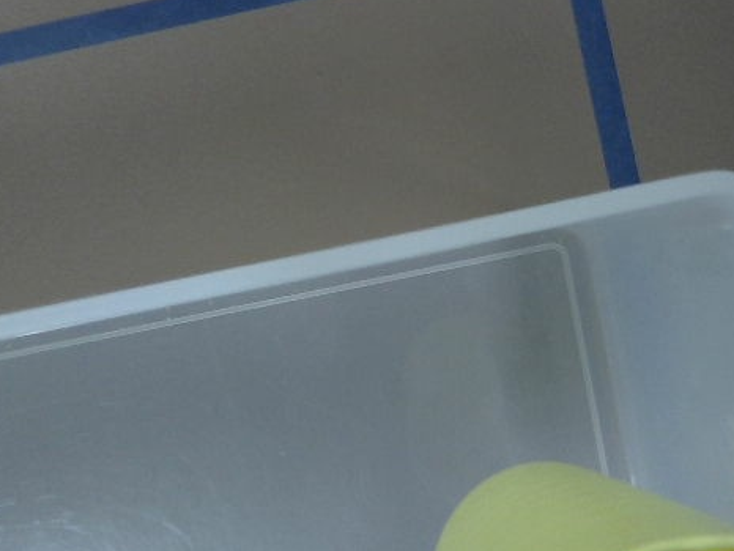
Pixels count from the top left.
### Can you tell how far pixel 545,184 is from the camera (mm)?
~233mm

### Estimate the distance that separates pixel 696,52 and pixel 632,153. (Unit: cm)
~3.8cm

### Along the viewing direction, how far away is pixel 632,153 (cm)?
~23.2cm

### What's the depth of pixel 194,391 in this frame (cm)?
~23.7cm

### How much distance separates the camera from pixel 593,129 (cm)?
~23.1cm

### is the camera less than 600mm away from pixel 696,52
yes

